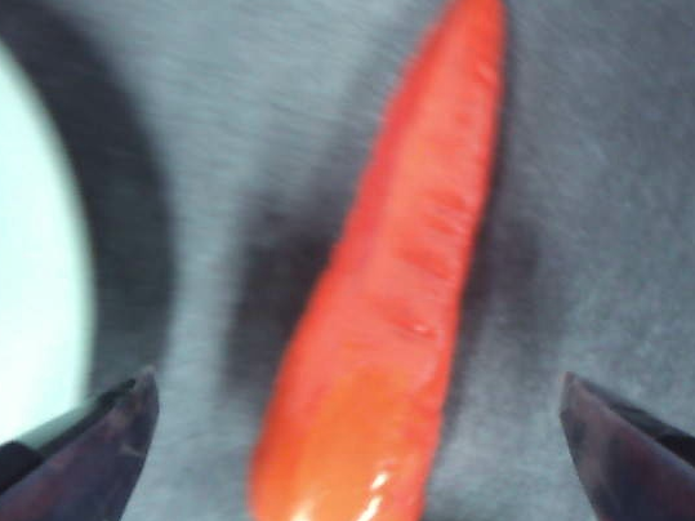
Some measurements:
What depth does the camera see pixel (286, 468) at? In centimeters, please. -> Approximately 12.0 centimeters.
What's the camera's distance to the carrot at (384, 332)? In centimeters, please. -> Approximately 12.6 centimeters.
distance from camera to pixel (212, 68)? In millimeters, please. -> Approximately 162 millimeters.
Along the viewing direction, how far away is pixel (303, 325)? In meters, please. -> Approximately 0.137 meters.
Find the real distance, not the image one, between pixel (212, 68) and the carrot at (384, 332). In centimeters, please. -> Approximately 8.9 centimeters.
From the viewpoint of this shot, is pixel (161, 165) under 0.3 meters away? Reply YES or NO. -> YES.
